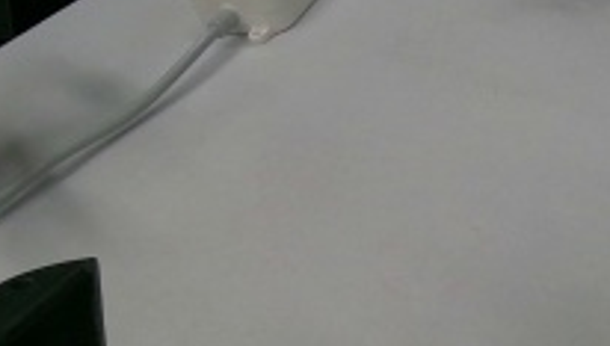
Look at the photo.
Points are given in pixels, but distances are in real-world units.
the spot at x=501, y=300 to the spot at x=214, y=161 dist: 16.7 cm
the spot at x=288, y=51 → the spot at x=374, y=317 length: 20.3 cm
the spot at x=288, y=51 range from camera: 37.4 cm
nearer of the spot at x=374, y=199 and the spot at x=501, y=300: the spot at x=501, y=300
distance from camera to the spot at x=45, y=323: 8.2 cm
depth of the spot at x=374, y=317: 21.1 cm
